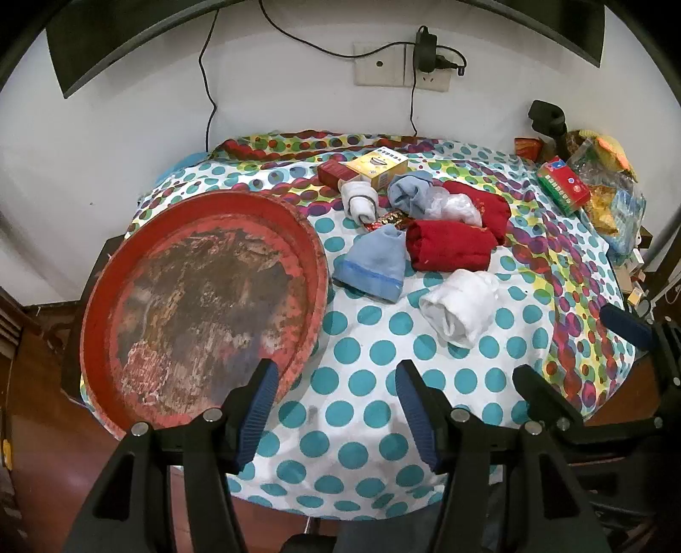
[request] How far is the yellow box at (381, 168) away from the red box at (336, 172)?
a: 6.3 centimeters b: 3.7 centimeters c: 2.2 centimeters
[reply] a
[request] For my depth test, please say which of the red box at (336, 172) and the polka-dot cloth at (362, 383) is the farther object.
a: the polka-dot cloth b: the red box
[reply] b
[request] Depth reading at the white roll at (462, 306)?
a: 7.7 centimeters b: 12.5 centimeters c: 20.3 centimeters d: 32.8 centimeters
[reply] c
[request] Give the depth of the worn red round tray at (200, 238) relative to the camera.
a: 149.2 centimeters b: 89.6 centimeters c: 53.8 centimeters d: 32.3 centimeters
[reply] d
